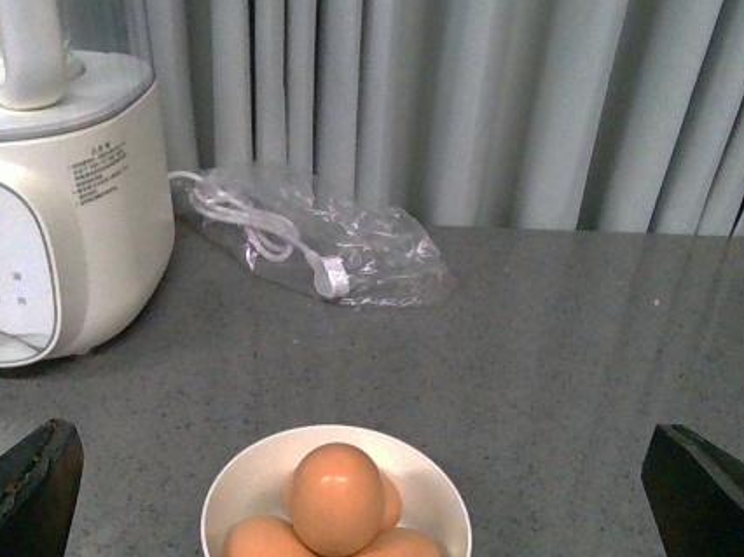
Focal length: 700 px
Operator: Cropping away the half of the image with the part of the round white bowl near [245, 491], which half would be kept, right or left?
Robot: right
Operator: If the camera pans steadily, which direction, left or right, keeps the round white bowl near [245, 491] in view the longest?
Robot: left
